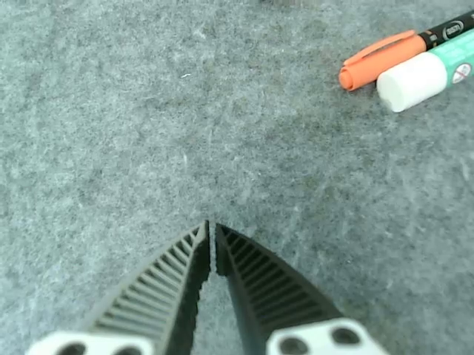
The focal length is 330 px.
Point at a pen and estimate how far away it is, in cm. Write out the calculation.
Pixel: (363, 68)
Edge pixels: (399, 34), (412, 57)
Size in pixels = √((412 - 399)² + (57 - 34)²) = 26 px
True size ≈ 1.3 cm
Depth = focal length × true size / size in pixels = 330 × 1.3 / 26 = 16.5 cm
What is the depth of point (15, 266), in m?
0.154
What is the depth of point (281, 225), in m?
0.150
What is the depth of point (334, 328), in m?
0.074
